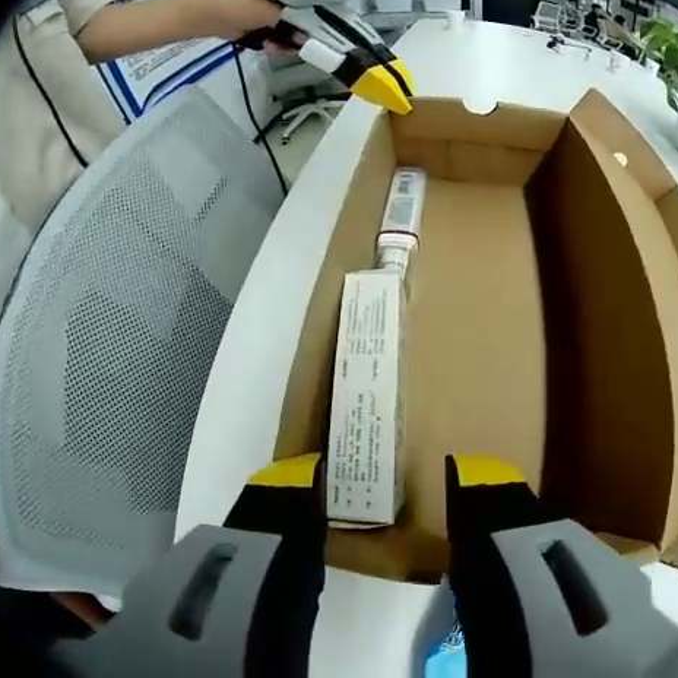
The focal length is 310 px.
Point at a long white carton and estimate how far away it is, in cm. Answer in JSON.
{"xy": [364, 440], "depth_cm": 11.7}
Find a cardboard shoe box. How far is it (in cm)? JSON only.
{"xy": [576, 352], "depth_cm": 16.6}
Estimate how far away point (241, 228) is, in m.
0.267
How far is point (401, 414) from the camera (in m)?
0.143
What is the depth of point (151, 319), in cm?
19.8
